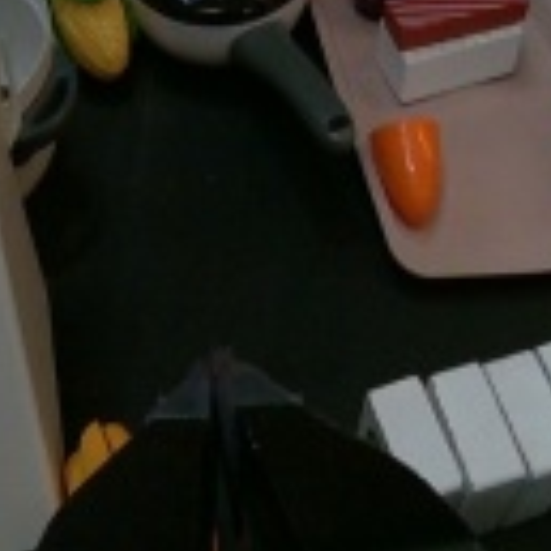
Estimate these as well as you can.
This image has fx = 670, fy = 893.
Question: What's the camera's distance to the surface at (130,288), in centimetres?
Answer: That's 31.6 centimetres.

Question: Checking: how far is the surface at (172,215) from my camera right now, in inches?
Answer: 13.4 inches, roughly.

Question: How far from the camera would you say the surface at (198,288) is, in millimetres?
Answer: 318 millimetres.

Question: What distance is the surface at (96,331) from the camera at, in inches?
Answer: About 12.0 inches from the camera.

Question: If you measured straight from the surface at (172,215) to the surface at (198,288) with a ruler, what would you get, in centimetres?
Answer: Best guess: 3.9 centimetres.

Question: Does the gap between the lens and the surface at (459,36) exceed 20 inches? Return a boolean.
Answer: False

